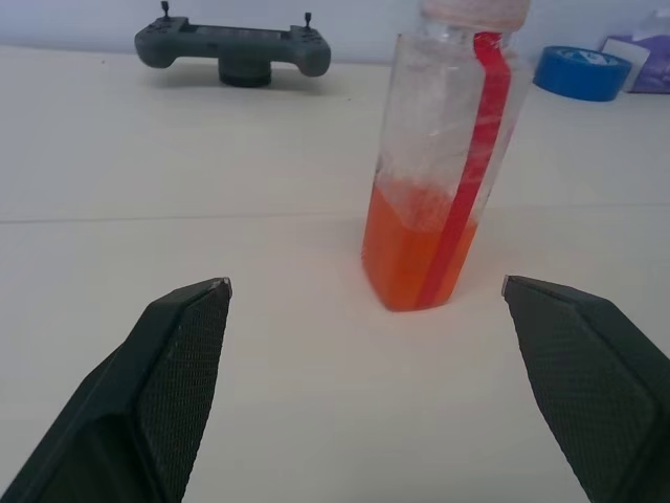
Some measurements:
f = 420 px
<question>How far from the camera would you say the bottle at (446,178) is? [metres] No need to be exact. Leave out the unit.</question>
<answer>0.18</answer>
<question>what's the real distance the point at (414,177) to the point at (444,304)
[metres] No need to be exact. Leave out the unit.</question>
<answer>0.09</answer>
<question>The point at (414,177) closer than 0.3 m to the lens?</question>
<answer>Yes</answer>
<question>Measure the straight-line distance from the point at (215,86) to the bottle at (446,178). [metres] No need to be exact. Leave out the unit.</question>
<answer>0.39</answer>
